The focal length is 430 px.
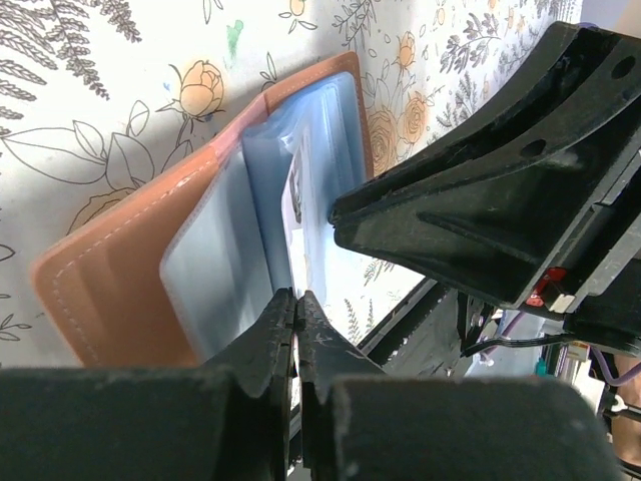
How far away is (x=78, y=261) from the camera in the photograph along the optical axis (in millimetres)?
104

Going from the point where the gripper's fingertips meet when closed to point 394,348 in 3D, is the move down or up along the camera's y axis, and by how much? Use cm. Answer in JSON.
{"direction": "down", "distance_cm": 5.4}

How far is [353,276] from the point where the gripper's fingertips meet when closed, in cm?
9.2

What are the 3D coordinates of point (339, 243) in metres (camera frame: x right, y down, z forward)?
(0.007, 0.001, 0.179)

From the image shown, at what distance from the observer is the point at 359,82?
203 mm

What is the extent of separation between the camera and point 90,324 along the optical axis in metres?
0.11

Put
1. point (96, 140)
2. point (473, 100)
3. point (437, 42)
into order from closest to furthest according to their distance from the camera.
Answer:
point (96, 140), point (437, 42), point (473, 100)

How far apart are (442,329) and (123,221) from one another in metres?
0.30

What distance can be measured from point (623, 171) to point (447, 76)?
163 millimetres

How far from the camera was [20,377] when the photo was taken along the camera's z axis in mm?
33

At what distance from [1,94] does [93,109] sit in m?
0.02

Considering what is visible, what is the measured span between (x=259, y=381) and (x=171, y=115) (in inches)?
3.72

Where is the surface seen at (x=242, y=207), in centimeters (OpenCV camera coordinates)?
(-2.6, -1.1, 14.5)

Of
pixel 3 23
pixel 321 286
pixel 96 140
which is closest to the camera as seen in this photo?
pixel 3 23

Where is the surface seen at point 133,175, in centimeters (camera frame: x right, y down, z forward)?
(-5.6, -1.9, 12.6)

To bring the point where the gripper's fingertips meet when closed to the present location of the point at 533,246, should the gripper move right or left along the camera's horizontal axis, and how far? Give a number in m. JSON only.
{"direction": "right", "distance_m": 0.089}

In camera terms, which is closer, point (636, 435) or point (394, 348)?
point (394, 348)

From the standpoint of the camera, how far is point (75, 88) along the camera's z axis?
10.9 cm

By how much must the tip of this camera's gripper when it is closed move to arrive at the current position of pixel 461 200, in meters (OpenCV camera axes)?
(0.062, -0.035, 0.016)

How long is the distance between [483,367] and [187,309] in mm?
447

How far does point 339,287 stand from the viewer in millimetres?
226

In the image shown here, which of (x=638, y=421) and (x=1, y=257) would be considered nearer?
(x=1, y=257)

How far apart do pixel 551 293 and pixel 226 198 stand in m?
0.13

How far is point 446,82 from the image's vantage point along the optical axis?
28.4cm

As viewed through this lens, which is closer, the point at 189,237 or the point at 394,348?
the point at 189,237

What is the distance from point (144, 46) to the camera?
12.1cm

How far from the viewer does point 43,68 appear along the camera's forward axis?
0.10m
